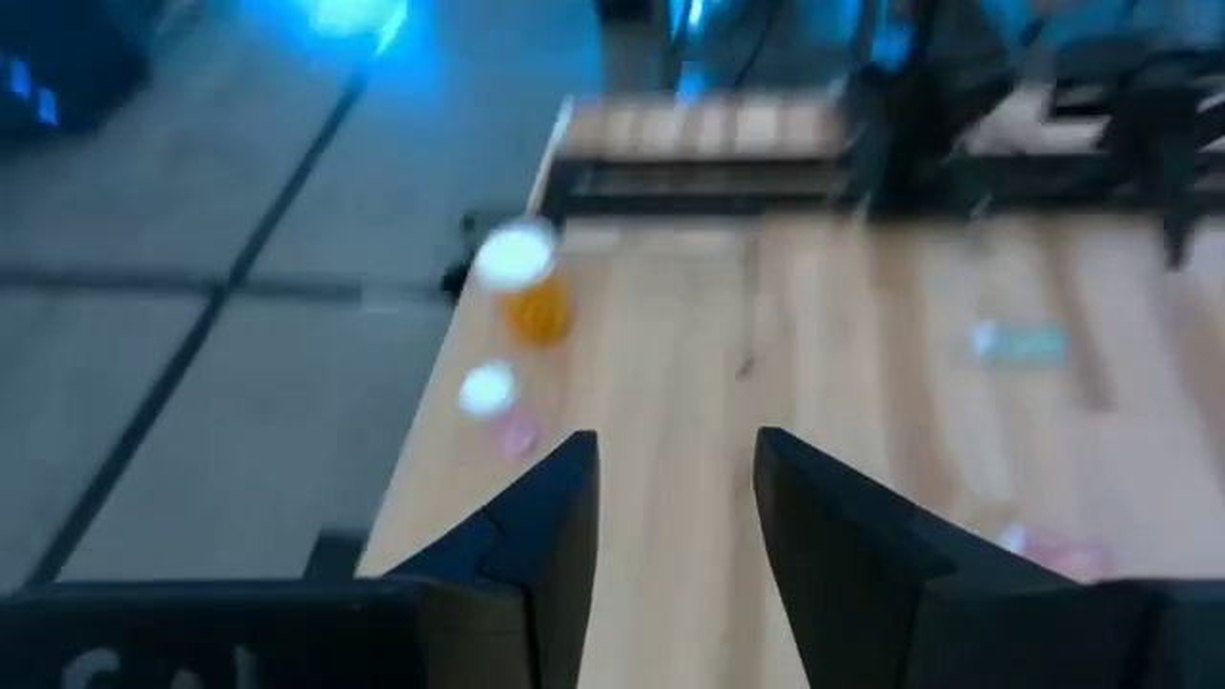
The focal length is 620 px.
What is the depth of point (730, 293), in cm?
58.9
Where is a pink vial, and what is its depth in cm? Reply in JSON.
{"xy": [490, 404], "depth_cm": 31.1}
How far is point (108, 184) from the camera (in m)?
2.310
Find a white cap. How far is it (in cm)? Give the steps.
Pixel: (517, 251)
Endpoints: (477, 255), (554, 255)
Size in pixels = 554 - 477 = 77 px
Physical size: about 4.6 cm
Distance from the camera = focal length * physical size / size in pixels = 620 * 4.6 / 77 = 37.0 cm
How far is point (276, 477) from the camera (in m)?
1.475
